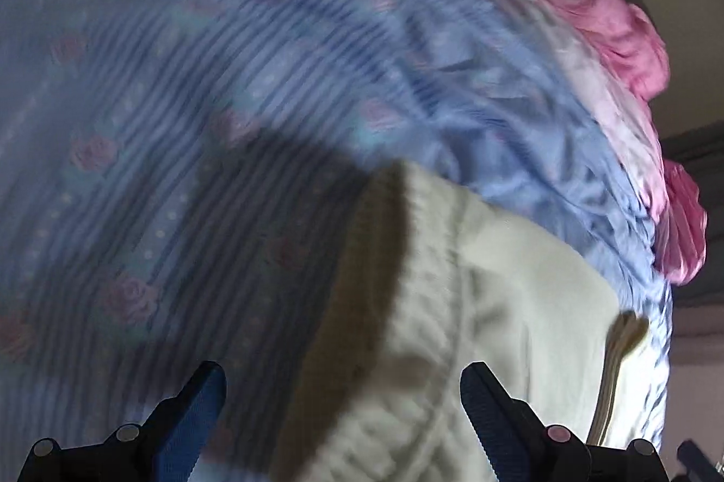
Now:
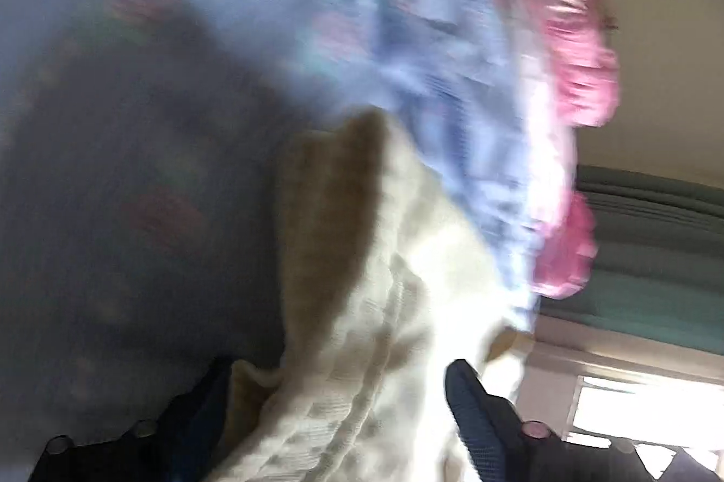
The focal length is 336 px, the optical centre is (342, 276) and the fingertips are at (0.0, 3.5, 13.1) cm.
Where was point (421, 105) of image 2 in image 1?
[474, 136]
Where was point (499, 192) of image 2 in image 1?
[583, 188]
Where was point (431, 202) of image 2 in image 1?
[481, 215]
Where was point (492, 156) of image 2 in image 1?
[565, 156]
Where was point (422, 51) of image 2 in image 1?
[456, 93]
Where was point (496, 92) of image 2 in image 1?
[544, 97]
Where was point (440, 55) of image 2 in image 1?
[471, 90]
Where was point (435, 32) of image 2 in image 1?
[458, 73]
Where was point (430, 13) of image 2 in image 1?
[448, 59]
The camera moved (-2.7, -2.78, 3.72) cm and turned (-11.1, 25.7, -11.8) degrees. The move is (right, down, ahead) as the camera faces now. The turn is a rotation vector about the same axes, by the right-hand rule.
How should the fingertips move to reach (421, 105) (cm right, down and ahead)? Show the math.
Same point in image 1: (474, 136)
Lens distortion: too large to triangulate
Depth by eye ≈ 17.6 cm
Right of the camera ≈ 4.6 cm
Down from the camera ≈ -10.1 cm
From the fingertips = (right, down, depth) - fingertips = (4.6, -10.1, 17.6) - (0.0, 3.5, 13.1) = (4.6, -13.6, 4.5) cm
Between the fingers? no
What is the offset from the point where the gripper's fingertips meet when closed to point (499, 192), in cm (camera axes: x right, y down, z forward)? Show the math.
Same point in image 1: (583, 188)
Lens distortion: too large to triangulate
Depth by eye ≈ 30.6 cm
Right of the camera ≈ 15.8 cm
Down from the camera ≈ -8.5 cm
From the fingertips = (right, down, depth) - fingertips = (15.8, -8.5, 30.6) - (0.0, 3.5, 13.1) = (15.8, -12.0, 17.5) cm
Between the fingers? no
